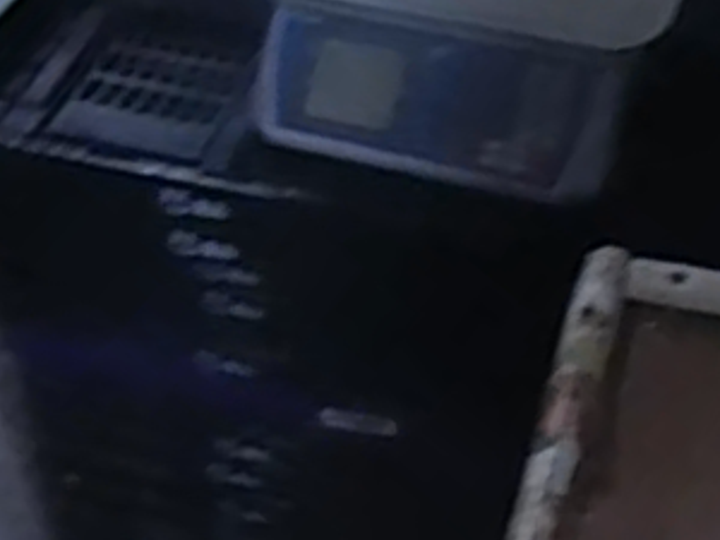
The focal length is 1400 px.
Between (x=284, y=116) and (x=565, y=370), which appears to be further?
(x=284, y=116)

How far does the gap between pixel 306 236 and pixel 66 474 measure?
0.36 m

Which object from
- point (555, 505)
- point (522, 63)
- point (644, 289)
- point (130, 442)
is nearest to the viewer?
point (555, 505)

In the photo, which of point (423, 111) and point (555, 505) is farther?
point (423, 111)

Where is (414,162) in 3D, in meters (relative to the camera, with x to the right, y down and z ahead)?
(0.035, -0.069, 0.894)

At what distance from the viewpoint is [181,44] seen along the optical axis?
1.02 m

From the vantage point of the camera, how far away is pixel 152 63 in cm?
100.7

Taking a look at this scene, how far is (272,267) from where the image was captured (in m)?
0.98

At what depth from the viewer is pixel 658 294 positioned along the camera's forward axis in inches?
30.77

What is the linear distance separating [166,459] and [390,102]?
42.0 centimetres

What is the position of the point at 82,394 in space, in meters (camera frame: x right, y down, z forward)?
(-0.221, 0.100, 1.146)

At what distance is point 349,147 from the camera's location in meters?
0.90

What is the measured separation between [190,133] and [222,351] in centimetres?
16.7

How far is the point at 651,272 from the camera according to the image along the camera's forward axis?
78.3cm

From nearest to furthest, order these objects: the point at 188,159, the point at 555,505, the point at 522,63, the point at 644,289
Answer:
the point at 555,505 < the point at 644,289 < the point at 522,63 < the point at 188,159

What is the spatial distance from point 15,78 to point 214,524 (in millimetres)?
428

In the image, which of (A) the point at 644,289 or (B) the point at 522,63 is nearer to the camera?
(A) the point at 644,289

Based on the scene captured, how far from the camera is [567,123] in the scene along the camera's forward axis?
2.845ft

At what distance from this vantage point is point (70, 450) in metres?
1.19

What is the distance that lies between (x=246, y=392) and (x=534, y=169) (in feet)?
1.02

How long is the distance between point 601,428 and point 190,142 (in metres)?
0.38

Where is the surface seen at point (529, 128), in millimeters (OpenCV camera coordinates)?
(106, -89, 872)

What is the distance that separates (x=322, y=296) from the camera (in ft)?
3.33
